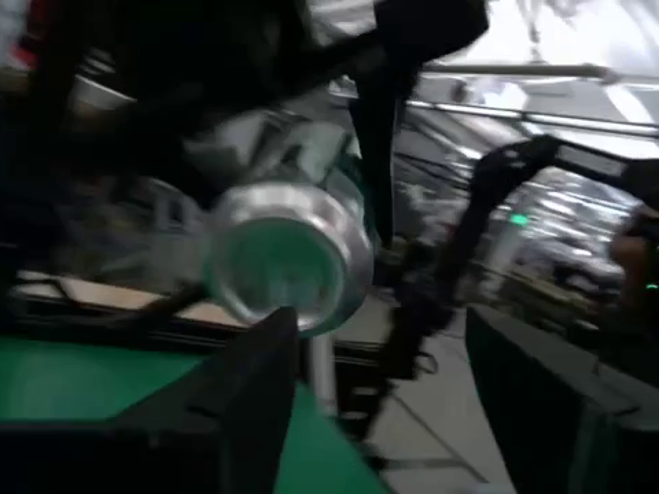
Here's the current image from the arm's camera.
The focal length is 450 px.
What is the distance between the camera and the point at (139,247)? 125.3 inches
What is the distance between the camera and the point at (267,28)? 7.2 inches
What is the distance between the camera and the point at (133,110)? 7.9 inches
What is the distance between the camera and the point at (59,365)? 17.3 inches
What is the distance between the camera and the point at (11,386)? 15.2 inches
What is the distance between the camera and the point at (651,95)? 131.6 inches
